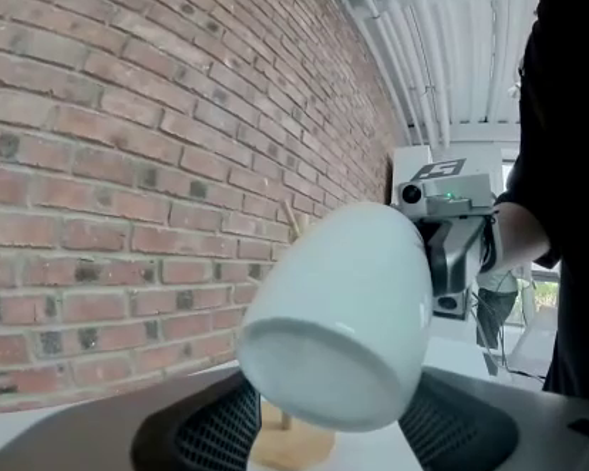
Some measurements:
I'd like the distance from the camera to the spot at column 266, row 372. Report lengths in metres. 0.066 m.
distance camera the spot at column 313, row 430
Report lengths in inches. Looks like 9.6 in.
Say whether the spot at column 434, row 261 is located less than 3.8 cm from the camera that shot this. No
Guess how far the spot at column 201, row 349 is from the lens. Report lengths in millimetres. The spot at column 201, row 349 sits about 448 mm away.
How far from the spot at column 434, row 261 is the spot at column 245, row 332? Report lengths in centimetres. I get 8.4 cm.
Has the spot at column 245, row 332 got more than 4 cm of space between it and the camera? Yes
